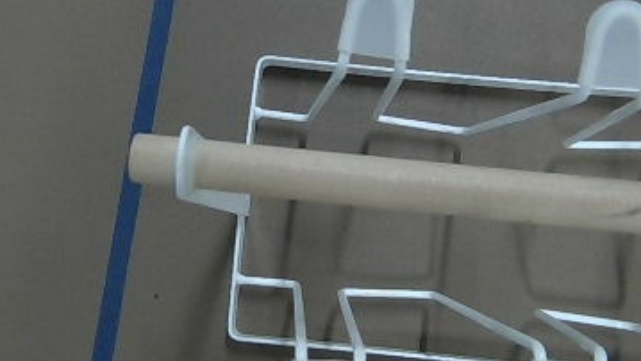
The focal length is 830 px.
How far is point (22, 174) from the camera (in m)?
0.40
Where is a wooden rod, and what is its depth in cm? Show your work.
Position in the image: (254, 168)
Edges: (522, 223), (526, 173)
Size in the image = √((526 - 522)² + (223 - 173)²) = 50 px
Real size ≈ 1.3 cm
Distance from the camera = focal length · real size / size in the image = 830 · 1.3 / 50 = 21.6 cm
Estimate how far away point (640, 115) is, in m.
0.38
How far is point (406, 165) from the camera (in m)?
0.22
